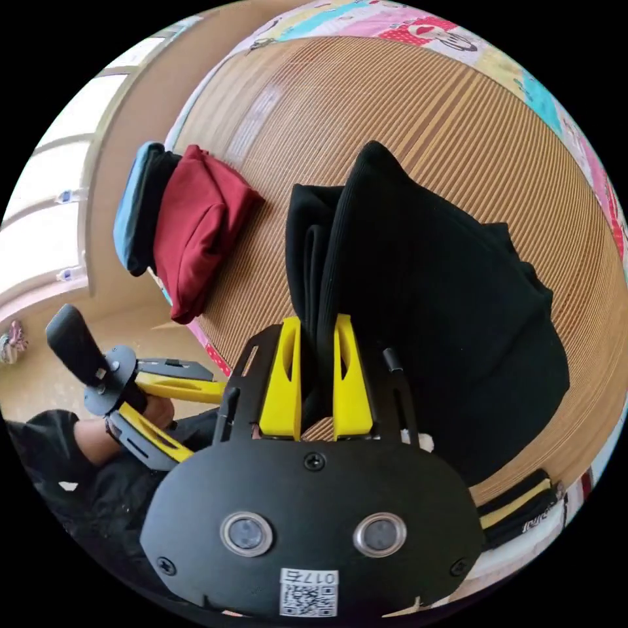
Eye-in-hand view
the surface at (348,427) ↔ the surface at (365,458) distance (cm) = 1.6
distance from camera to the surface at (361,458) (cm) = 4.5
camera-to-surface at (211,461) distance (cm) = 4.2
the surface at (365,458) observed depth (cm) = 4.4
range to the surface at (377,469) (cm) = 4.1
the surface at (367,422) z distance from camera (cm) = 6.1
